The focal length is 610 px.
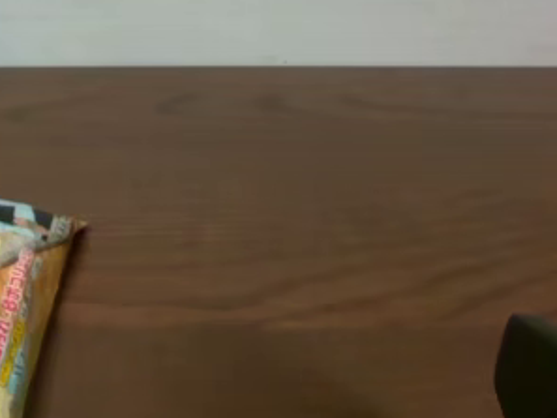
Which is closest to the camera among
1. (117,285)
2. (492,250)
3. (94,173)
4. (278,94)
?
(117,285)

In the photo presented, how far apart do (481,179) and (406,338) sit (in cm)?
17.6

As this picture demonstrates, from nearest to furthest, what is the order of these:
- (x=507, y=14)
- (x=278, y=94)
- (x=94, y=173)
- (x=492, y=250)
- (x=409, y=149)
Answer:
(x=492, y=250) < (x=94, y=173) < (x=409, y=149) < (x=278, y=94) < (x=507, y=14)

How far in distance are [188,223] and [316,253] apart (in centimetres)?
8.1

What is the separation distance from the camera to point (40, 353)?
0.950 feet

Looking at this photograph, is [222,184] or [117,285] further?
[222,184]

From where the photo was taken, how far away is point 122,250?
1.171 ft

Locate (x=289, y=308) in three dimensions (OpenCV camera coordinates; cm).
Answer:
(0.4, 5.2, 33.4)

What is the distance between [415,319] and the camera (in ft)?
1.11

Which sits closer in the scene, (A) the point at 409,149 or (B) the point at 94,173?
(B) the point at 94,173

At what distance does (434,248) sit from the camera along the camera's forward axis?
0.39 m

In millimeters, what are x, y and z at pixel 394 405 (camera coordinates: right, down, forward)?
(50, 87, 291)

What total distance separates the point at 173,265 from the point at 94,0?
31.6 cm

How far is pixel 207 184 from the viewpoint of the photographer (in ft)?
1.39

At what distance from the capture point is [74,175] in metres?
0.42

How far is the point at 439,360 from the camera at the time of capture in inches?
12.45

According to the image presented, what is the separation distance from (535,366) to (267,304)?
245mm

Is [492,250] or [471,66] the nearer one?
[492,250]

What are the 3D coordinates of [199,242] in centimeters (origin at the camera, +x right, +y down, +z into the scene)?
(-4.9, 2.0, 37.1)

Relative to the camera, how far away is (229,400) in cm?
28.3

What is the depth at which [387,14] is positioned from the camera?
59.8 cm

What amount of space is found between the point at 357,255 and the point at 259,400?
4.77 inches

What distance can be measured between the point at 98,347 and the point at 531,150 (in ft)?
1.19
